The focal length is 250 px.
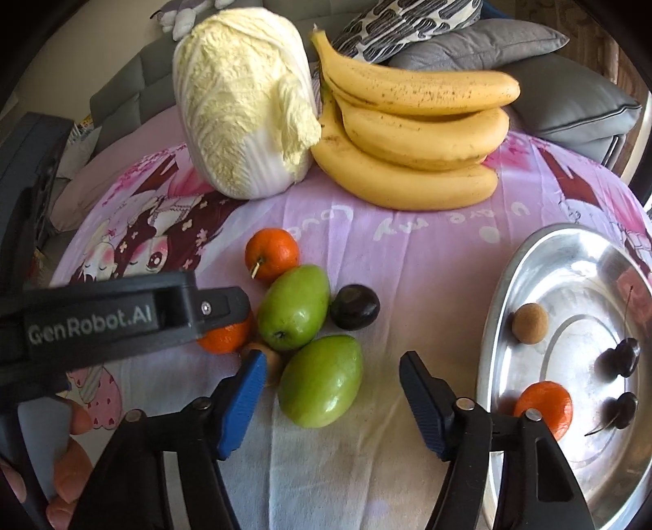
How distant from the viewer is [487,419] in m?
0.060

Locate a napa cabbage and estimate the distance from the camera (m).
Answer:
(245,98), 0.115 m

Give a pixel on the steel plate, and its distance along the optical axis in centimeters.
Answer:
[501, 310], 10.5 centimeters

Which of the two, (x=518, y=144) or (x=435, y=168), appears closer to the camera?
(x=435, y=168)

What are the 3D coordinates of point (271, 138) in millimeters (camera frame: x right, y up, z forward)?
(-41, 104, 149)

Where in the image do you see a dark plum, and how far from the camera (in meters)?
[355, 307], 0.136 meters

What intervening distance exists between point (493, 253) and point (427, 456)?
14.1cm

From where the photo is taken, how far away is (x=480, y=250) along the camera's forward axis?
6.16 inches

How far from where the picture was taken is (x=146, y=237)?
227mm

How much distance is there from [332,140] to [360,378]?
0.552 feet

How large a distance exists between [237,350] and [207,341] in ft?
0.063

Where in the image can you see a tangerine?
(546, 406)

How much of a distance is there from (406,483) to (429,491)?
14 millimetres

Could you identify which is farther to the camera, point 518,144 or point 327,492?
point 518,144

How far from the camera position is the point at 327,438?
4.66 inches

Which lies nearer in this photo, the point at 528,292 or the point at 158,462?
the point at 158,462

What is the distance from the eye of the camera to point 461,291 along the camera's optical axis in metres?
0.145

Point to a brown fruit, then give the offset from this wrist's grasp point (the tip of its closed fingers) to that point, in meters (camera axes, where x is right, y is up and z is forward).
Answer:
[530,324], offset (0.114, 0.015, -0.020)

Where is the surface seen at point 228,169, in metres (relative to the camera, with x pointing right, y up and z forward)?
(-0.080, 0.094, 0.171)

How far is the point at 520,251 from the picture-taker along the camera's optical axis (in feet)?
0.384

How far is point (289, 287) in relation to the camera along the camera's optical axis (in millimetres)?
132

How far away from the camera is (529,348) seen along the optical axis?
0.119 metres
